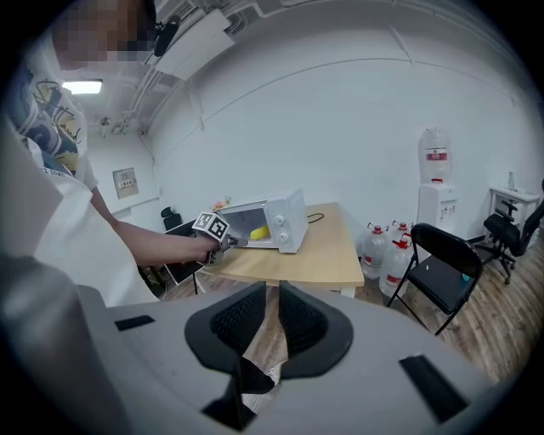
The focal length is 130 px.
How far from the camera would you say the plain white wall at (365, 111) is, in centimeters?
81.7
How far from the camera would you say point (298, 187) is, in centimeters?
124.2
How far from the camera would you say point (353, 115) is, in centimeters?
86.9
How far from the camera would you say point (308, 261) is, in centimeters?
48.6
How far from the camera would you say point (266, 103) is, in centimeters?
107.9
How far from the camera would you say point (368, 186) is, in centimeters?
101.3
